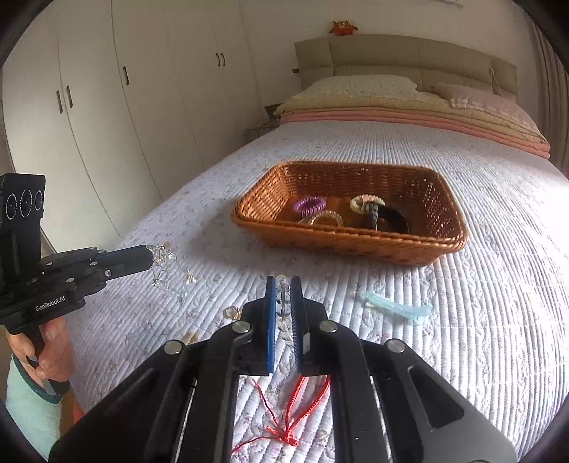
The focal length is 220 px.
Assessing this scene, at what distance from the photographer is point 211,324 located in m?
0.22

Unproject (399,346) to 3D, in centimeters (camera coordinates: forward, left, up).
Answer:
(6.4, -4.2, -4.2)

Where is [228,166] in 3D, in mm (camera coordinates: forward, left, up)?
(641, 171, 198)

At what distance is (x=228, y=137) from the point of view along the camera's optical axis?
1635 mm

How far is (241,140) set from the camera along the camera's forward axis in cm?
178.7

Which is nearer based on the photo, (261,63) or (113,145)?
(113,145)

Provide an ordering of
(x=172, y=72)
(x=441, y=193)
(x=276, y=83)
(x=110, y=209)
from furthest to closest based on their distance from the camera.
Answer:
1. (x=276, y=83)
2. (x=172, y=72)
3. (x=110, y=209)
4. (x=441, y=193)

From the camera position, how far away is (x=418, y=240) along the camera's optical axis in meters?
0.18

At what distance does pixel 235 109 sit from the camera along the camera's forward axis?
1635mm

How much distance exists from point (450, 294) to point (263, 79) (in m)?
2.20

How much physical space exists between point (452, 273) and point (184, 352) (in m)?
0.28

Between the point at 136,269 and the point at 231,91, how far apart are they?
6.137ft

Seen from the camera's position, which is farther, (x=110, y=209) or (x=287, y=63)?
(x=287, y=63)

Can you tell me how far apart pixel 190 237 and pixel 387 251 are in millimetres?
316

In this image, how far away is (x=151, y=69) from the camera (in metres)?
0.86

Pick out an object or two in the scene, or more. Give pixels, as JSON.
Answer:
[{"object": "white wardrobe", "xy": [106, 106]}, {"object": "crystal string", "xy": [164, 263]}, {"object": "clear round-bead bracelet", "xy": [282, 295]}, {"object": "orange plush toy", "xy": [343, 27]}]

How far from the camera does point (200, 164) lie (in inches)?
56.31

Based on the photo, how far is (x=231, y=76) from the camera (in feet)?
4.85
